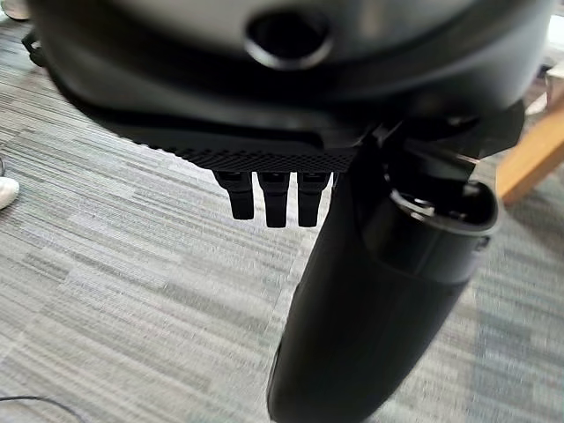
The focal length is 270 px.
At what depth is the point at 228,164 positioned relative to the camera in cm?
8.1

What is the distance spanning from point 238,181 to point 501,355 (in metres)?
0.733

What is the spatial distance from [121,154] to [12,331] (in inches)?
21.77

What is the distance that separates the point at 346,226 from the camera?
0.228 feet

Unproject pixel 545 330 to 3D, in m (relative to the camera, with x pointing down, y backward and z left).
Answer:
(0.251, -0.609, -0.577)

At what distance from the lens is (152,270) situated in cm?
69.5

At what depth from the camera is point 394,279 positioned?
0.213 ft

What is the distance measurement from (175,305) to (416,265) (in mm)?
701

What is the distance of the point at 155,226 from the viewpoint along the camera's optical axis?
75.2 cm

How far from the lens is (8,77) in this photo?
1061 mm

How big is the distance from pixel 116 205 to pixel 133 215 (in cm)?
6.7

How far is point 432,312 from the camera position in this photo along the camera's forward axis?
6.8 cm

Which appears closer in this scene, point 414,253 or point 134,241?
point 414,253

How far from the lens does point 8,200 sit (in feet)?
2.601

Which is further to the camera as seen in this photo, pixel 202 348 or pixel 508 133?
pixel 202 348

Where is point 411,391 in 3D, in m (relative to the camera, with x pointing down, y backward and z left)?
(0.352, -0.554, -0.242)

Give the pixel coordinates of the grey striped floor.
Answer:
(115, 300)

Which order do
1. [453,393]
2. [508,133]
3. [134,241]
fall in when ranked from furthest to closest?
[134,241] → [453,393] → [508,133]
